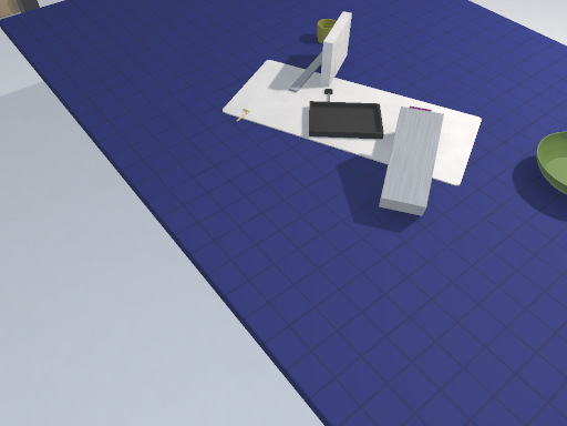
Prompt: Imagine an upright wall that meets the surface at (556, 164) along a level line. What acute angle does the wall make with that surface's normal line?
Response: approx. 1 degree

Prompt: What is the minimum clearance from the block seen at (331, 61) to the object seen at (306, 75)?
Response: approx. 17 mm

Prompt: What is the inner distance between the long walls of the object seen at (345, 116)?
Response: approx. 92 mm

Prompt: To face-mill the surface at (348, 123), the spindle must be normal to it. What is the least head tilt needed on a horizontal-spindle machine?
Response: approx. 90 degrees

